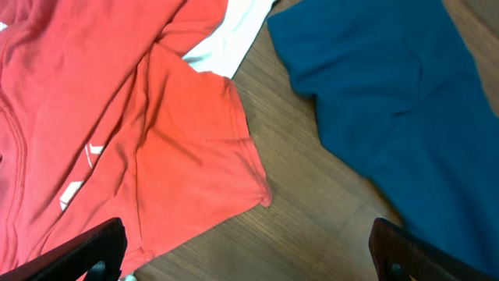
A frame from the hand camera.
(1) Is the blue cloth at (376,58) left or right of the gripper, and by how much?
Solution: 0.138 metres right or so.
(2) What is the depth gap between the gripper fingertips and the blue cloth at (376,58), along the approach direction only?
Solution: Estimated 0.214 metres.
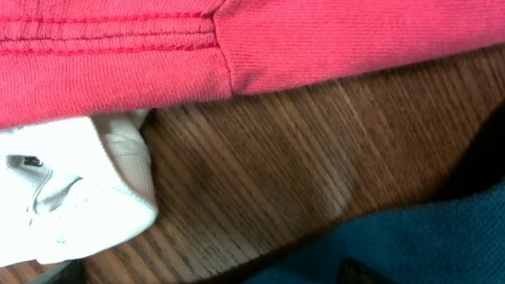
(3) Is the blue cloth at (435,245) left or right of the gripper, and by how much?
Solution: 0.067 metres right or so.
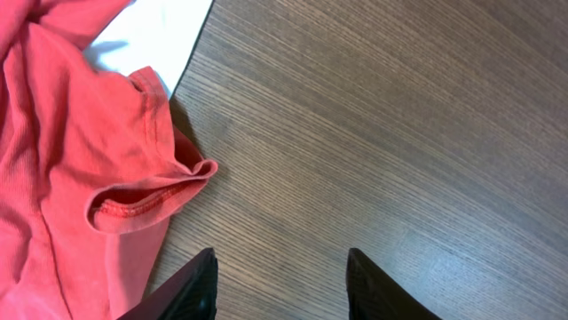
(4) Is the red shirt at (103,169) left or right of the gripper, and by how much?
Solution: 0.113 metres left or so.
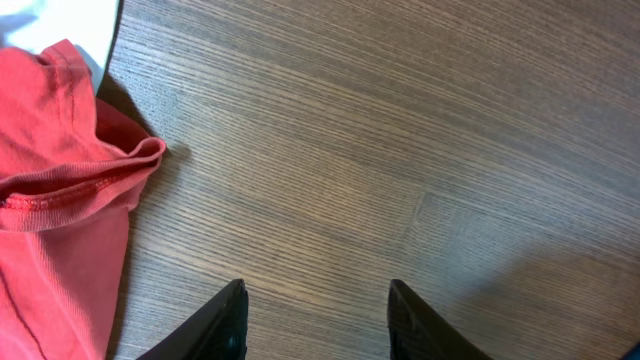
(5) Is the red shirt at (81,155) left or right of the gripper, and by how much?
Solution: 0.133 metres left or so.
